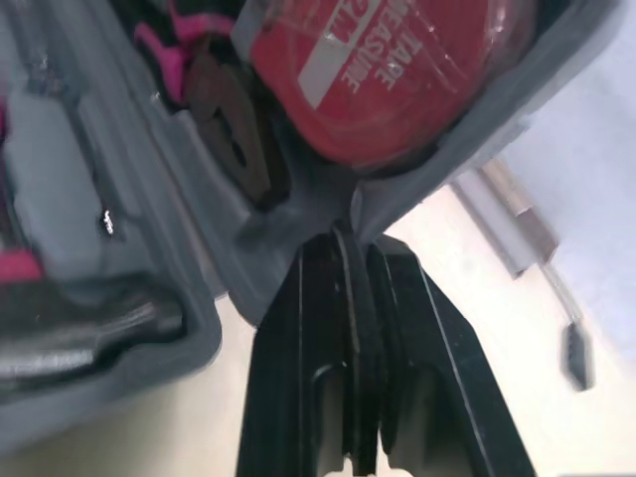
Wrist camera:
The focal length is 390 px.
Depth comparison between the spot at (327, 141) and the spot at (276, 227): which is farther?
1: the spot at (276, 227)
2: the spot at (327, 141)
1
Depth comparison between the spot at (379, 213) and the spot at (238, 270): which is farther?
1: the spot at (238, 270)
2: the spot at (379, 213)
1
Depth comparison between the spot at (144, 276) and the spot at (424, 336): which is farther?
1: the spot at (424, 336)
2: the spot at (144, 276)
2
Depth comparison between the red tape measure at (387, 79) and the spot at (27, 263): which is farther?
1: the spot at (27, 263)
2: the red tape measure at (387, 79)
1
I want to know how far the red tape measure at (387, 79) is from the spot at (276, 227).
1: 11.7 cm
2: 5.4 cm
2
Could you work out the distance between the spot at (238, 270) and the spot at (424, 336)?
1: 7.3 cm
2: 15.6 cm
1
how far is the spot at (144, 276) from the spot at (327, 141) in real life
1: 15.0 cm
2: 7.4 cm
2
